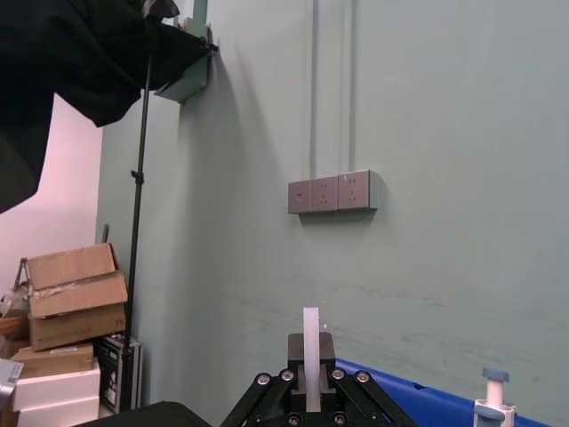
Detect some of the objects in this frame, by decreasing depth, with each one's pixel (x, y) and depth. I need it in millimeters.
- cardboard box: [77, 295]; 1615 mm
- cardboard box: [78, 358]; 1555 mm
- white box: [51, 390]; 1459 mm
- black light stand: [125, 391]; 1214 mm
- black cloth: [94, 54]; 1044 mm
- wall power socket: [356, 190]; 801 mm
- blue plastic bin: [428, 406]; 311 mm

